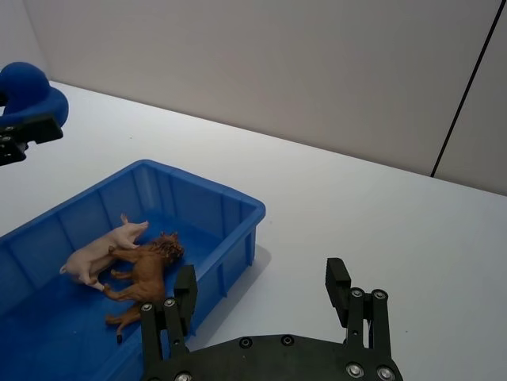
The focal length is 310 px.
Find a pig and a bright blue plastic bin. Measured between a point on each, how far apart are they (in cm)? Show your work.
Pig: pixel (85, 263), depth ≈ 29.7 cm
Bright blue plastic bin: pixel (55, 335), depth ≈ 27.1 cm
Difference in the image plane ≈ 5.8 cm
Depth difference = 29.7 - 27.1 = 2.6 cm
Distance = √(difference in the image plane² + depth difference²) = √(5.8² + 2.6²) = 6.4 cm
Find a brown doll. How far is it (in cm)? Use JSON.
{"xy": [152, 257], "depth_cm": 31.7}
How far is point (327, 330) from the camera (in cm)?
28.3
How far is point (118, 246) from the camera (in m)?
0.33
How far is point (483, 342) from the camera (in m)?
0.28
